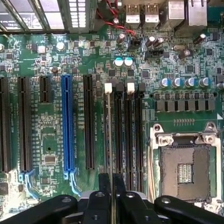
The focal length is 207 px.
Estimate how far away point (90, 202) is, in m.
0.099
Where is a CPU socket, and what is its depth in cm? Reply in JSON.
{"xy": [185, 169], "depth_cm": 20.7}
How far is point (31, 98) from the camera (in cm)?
20.1
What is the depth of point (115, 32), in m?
0.204
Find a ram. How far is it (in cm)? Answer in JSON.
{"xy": [108, 142], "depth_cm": 20.2}
